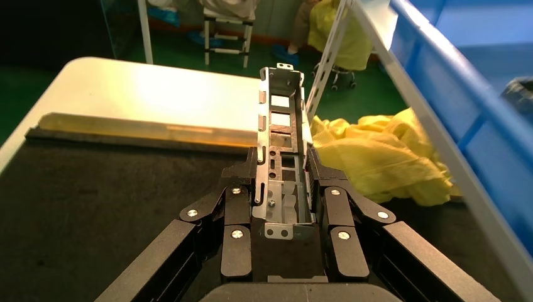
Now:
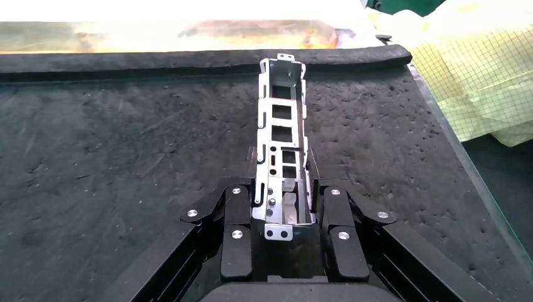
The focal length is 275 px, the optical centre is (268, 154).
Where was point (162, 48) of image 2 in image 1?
[202, 142]
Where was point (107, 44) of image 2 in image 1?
[178, 138]
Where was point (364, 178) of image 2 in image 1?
hidden
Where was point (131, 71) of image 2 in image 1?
[189, 152]
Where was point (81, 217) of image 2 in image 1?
[171, 210]
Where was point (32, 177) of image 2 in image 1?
[152, 193]
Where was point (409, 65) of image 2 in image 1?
hidden
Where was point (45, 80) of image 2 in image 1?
[152, 152]
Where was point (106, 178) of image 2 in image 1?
[179, 197]
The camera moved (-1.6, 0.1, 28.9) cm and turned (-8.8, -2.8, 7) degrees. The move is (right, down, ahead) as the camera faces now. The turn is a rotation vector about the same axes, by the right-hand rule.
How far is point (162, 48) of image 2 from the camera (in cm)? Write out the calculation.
In image 1: (202, 142)
Lens distortion: small
Without the rotation = (202, 142) rotated by (8.8, 2.8, -7) degrees = (212, 107)
Shift in y = 107 - 48 = 59 px
Pixels from centre = 107 - 154 = -47 px
Depth = (focal length * move down - pixels from centre * move ahead) / shift = (275 * 0.1 - (-47) * 28.9) / 59 = (27.5 - (-1358.3)) / 59 = 1385.8 / 59 = 23.5 cm
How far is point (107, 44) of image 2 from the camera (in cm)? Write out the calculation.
In image 1: (178, 138)
Lens distortion: small
Without the rotation = (178, 138) rotated by (8.8, 2.8, -7) degrees = (187, 106)
Shift in x = 187 - 107 = 80 px
Pixels from centre = 187 - 268 = -81 px
Depth = (focal length * move right - pixels from centre * move ahead) / shift = (275 * (-1.6) - (-81) * 28.9) / 80 = (-440 - (-2340.9)) / 80 = 1900.9 / 80 = 23.8 cm
